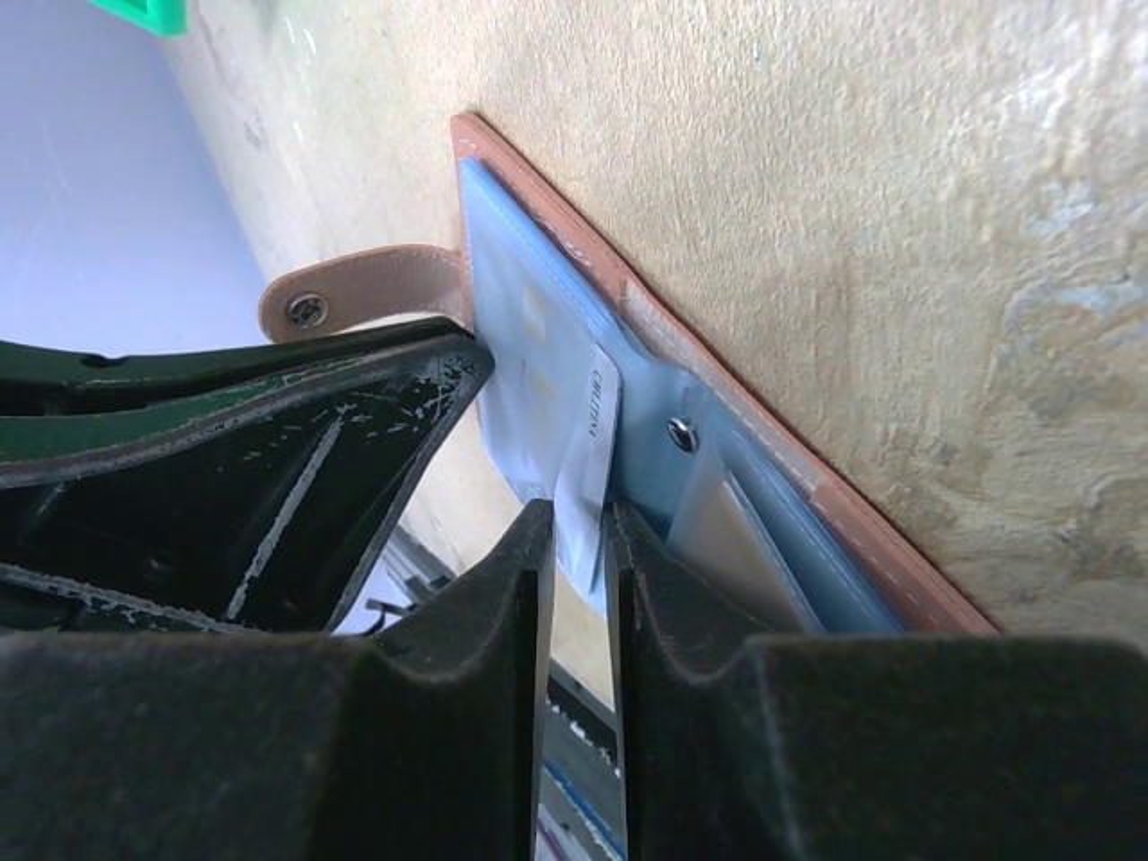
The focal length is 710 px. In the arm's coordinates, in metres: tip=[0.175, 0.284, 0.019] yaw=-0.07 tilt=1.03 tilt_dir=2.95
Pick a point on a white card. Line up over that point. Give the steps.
White card: pixel (583, 476)
Where the gripper would land: (586, 511)
Error right in the image ≈ -0.001 m
Error up in the image ≈ 0.011 m
Image right, in the arm's axes = (cos(yaw), sin(yaw)) = (cos(-0.07), sin(-0.07)) = (0.998, -0.070)
Image up, in the arm's axes = (-sin(yaw), cos(yaw)) = (0.070, 0.998)
Move = error right × image right + error up × image up = -0.001 × (0.998, -0.070) + 0.011 × (0.070, 0.998) = (0.000, 0.011) m
Goal = tip + move = (0.175, 0.284) + (0.000, 0.011) = (0.175, 0.295) m
Length of the move = √(0.000² + 0.011²) = 0.011 m
Lined up already (within 0.02 m)? 0.011 < 0.02, so yes
